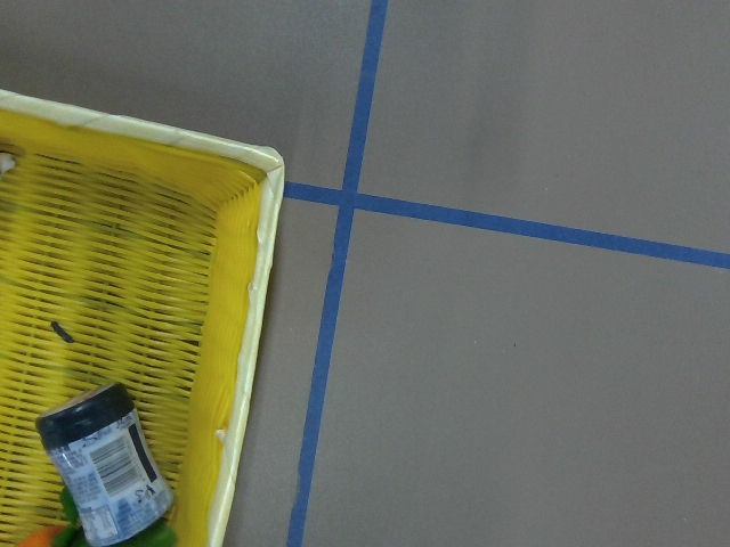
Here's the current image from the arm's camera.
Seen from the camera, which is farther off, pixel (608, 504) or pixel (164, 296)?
pixel (608, 504)

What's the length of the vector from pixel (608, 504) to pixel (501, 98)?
29.0 cm

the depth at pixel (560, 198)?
34.9 cm

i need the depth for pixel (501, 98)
34.0 cm

